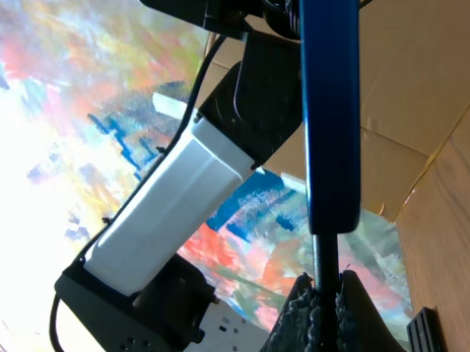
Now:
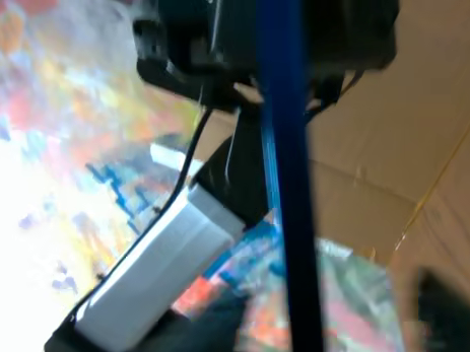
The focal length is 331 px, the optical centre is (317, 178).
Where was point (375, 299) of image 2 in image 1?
[381, 251]
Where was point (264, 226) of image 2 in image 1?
[271, 177]
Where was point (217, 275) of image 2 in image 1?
[225, 227]
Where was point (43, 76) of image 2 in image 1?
[34, 18]
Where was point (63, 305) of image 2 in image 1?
[76, 252]
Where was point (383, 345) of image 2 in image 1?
[387, 294]
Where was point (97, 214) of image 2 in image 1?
[104, 166]
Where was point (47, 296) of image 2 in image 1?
[60, 245]
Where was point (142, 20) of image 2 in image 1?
moved
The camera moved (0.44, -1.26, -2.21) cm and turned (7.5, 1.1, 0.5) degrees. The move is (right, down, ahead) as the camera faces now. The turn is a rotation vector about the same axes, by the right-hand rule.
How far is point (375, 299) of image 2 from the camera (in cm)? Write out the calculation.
Match in image 1: (381, 251)
Lens distortion: small
Without the rotation = (381, 251) rotated by (-7.5, -1.1, -0.5) degrees = (378, 297)
Disparity in x = 378 - 375 = 3 px, too small to triangulate
Depth ~ 94.9 cm
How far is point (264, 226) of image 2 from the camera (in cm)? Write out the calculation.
Match in image 1: (271, 177)
Lens distortion: small
Without the rotation = (271, 177) rotated by (-7.5, -1.1, -0.5) degrees = (264, 221)
Disparity in y = 221 - 226 = -5 px, too small to triangulate
Depth ~ 92.2 cm
